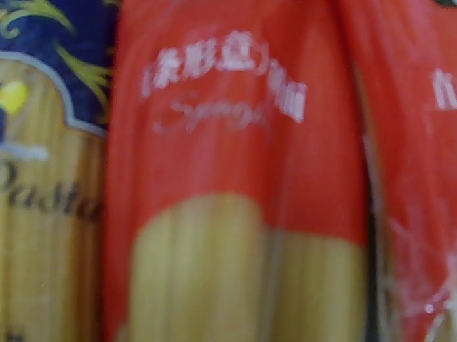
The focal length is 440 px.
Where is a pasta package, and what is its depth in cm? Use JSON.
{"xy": [238, 186], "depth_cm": 9.2}
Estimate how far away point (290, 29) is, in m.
0.112
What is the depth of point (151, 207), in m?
0.093
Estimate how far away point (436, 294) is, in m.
0.087
